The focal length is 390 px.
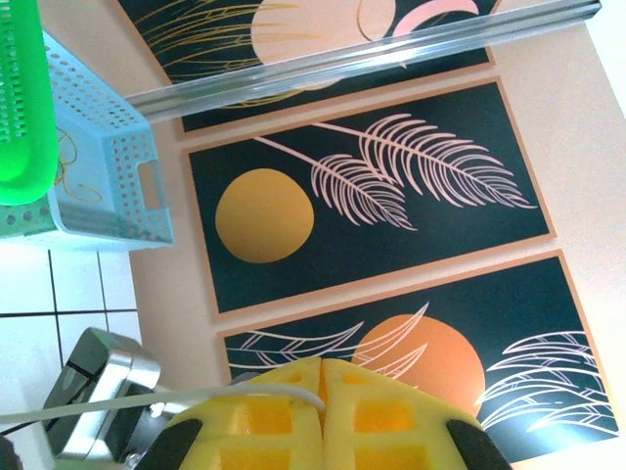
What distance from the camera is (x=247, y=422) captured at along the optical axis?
0.072m

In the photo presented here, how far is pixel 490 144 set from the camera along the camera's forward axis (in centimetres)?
72.1

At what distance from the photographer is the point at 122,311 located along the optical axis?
0.565 m

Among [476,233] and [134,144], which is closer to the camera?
[134,144]

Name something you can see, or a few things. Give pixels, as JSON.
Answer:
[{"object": "cables", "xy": [196, 395]}]

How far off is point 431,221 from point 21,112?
602 mm

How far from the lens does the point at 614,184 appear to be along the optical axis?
2.297 ft

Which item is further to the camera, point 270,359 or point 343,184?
point 343,184

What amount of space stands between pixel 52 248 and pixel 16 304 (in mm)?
76

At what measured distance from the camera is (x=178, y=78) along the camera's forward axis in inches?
27.64

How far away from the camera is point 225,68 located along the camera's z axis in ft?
2.311

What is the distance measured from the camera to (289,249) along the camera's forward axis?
0.700 meters

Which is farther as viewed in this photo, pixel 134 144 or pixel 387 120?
pixel 387 120

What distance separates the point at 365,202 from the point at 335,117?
0.174 m

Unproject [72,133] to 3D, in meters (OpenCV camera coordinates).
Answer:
(-0.328, -0.142, 0.527)

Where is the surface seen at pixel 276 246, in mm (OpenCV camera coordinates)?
(-63, 16, 701)

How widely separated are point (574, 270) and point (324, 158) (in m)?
0.489

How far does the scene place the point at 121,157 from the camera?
61.3cm
